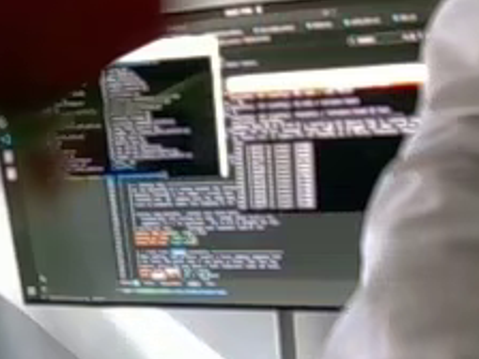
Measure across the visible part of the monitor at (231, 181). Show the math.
Real size ≈ 62.4 cm
Edges: (216, 9), (242, 307)
Size in pixels = √((242 - 216)² + (307 - 9)²) = 299 px
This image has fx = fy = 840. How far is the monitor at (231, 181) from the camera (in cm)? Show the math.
Depth = focal length × real size / size in pixels = 840 × 62.4 / 299 = 175.3 cm
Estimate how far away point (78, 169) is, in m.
1.871
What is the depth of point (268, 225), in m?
1.761
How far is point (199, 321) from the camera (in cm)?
229.2
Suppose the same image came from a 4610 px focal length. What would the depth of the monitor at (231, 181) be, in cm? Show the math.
Depth = focal length × real size / size in pixels = 4610 × 62.4 / 299 = 962.1 cm
